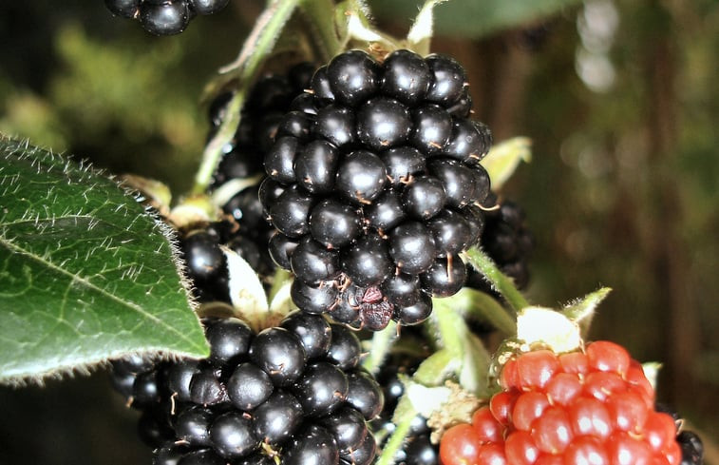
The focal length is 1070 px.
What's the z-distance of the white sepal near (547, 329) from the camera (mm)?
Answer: Approximately 99 millimetres
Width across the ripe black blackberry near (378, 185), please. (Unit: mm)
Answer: Approximately 19 millimetres
